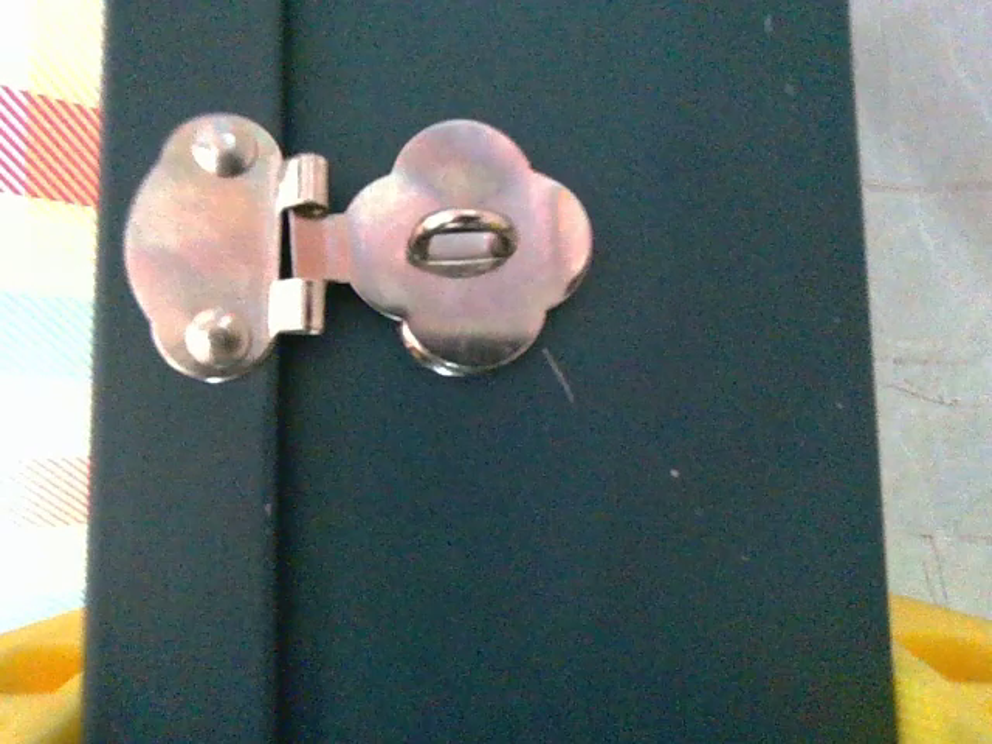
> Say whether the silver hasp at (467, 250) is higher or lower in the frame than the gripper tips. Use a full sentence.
The silver hasp at (467, 250) is higher in the frame.
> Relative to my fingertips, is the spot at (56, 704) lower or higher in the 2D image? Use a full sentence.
The spot at (56, 704) is lower in the 2D image.
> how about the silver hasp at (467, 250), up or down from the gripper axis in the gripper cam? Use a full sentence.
Pointing the TCP at the silver hasp means moving it in the image up.
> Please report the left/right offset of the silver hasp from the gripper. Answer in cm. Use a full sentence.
The side-to-side move that centers the gripper on the silver hasp is 0.4 centimeters left.
